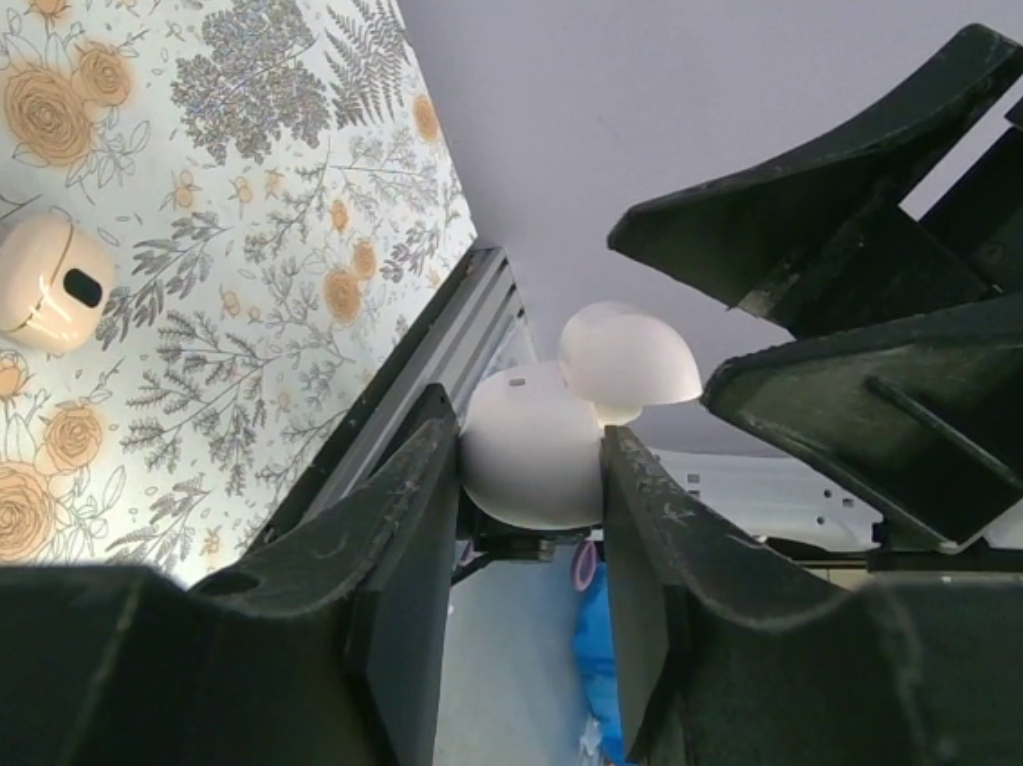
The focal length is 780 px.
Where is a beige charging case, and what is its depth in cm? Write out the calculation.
Position in the image: (49, 274)
Endpoints: (20, 341), (75, 229)
Size in pixels = √((75 − 20)² + (341 − 229)²) = 125 px
Physical size ≈ 5.0 cm
Distance from the camera = focal length × physical size ÷ size in pixels = 780 × 5.0 ÷ 125 = 31.2 cm
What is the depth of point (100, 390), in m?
0.350
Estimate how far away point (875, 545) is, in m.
0.494
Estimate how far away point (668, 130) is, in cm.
69.1
